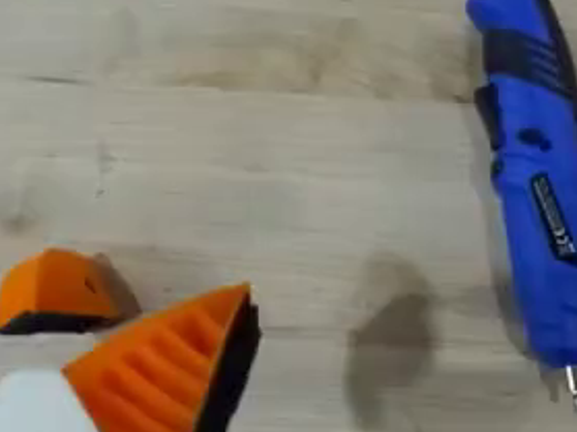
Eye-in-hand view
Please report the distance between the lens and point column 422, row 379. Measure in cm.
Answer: 40.0
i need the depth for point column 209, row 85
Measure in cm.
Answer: 44.8
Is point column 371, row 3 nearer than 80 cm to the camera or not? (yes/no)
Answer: Yes
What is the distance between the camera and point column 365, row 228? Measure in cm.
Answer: 41.9
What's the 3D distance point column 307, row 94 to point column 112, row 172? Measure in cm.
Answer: 11.8
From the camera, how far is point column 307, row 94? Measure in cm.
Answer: 43.7
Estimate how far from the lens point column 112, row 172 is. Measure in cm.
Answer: 45.1
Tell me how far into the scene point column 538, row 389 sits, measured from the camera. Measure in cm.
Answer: 38.8
